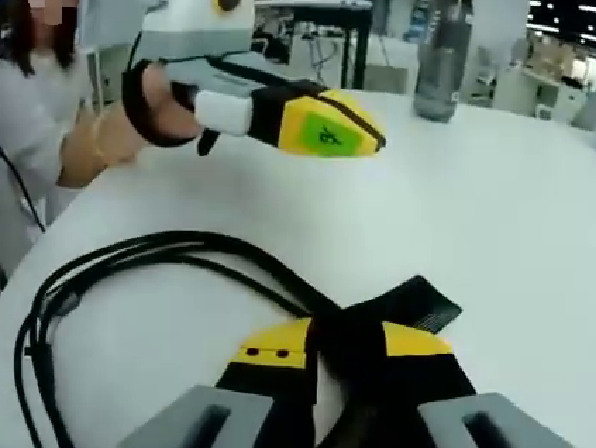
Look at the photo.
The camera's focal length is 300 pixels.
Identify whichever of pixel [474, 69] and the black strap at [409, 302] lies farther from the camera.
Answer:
pixel [474, 69]
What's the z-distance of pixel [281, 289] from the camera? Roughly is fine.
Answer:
0.16 m
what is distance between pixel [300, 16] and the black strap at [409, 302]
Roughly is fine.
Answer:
0.69 m
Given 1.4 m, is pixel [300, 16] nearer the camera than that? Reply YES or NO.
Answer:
YES
